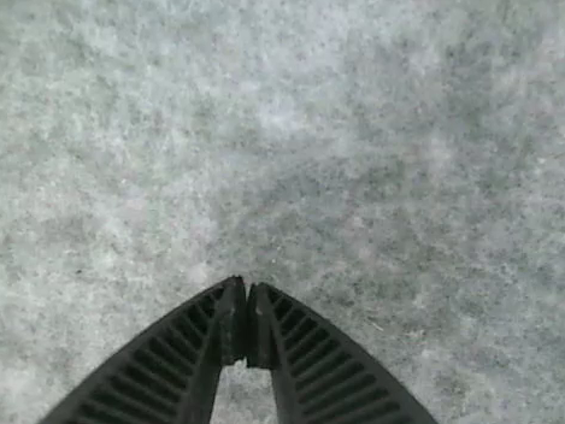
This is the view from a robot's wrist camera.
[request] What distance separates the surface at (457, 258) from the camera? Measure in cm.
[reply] It's roughly 14.3 cm from the lens.
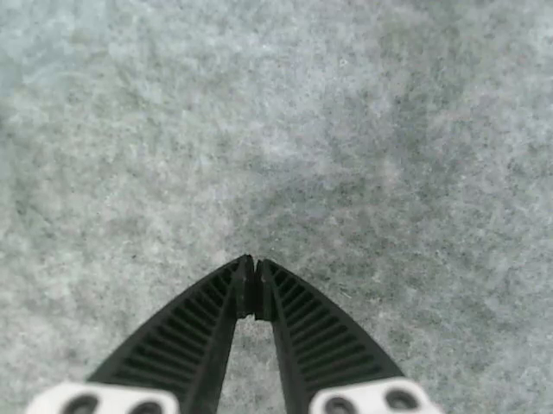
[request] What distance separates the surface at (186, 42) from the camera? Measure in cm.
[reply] It's roughly 12.8 cm from the lens.
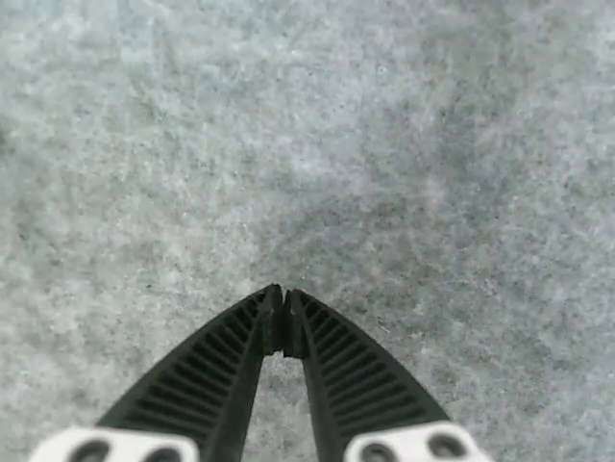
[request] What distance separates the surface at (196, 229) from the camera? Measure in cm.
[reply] It's roughly 13.2 cm from the lens.
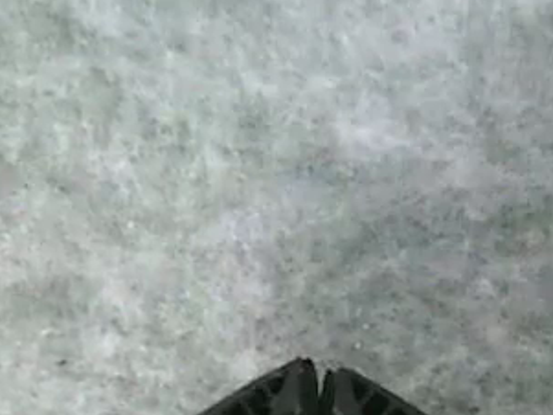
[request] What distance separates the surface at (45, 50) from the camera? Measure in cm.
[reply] It's roughly 13.4 cm from the lens.
